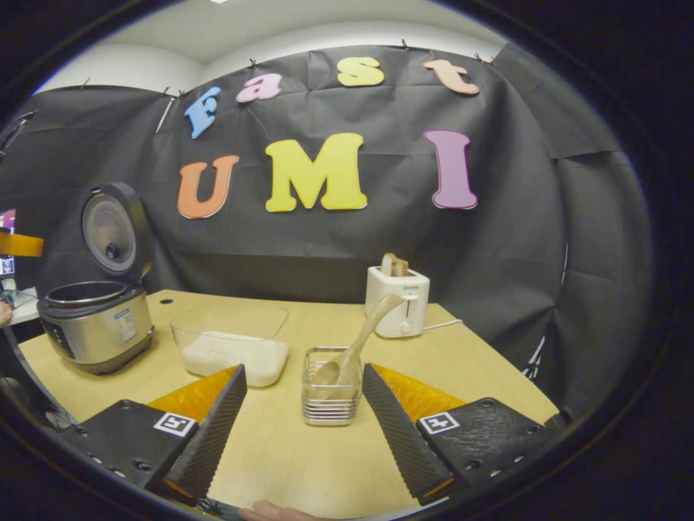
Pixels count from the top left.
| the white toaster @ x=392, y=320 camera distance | 553 millimetres |
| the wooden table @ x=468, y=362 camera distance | 418 millimetres |
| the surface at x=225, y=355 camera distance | 300 millimetres |
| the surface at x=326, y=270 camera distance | 803 millimetres |
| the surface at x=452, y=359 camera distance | 437 millimetres |
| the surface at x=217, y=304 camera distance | 753 millimetres |
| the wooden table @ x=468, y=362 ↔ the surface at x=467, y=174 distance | 609 millimetres |
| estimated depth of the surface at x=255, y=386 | 324 millimetres |
